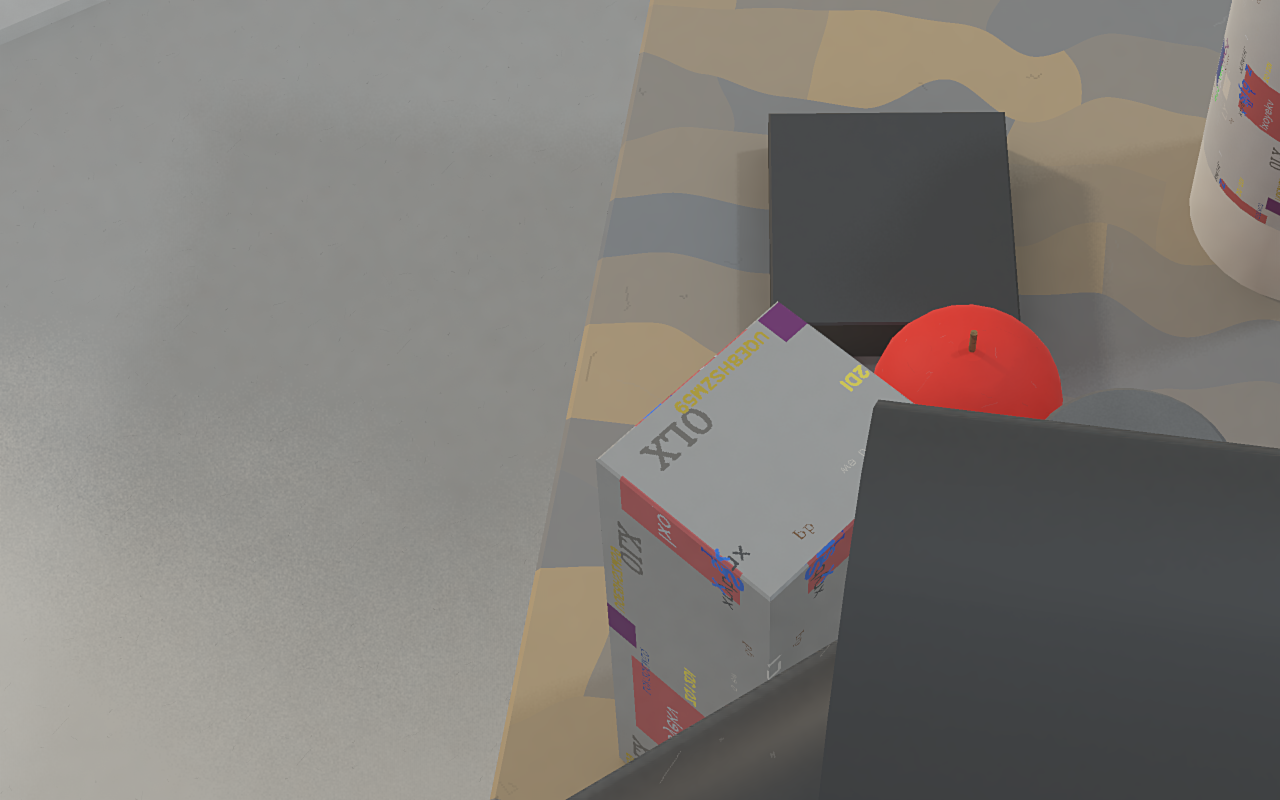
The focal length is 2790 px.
From the viewpoint of this photo, the box at (888, 220) is 105 cm away.
Point (948, 134) is at a depth of 107 cm.
Checking point (606, 230) against point (333, 348), the farther from the camera turns out to be point (333, 348).
